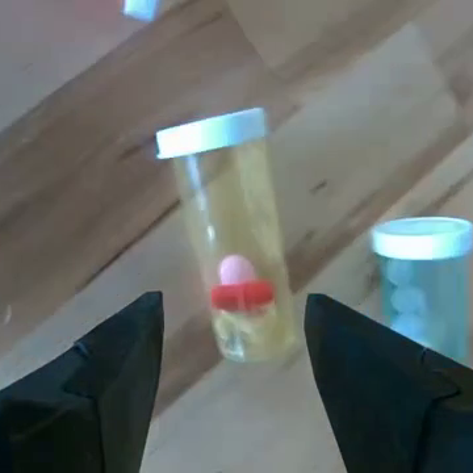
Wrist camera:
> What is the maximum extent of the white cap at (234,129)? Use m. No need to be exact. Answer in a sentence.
The object referred to as the white cap at (234,129) is roughly 0.03 metres long.
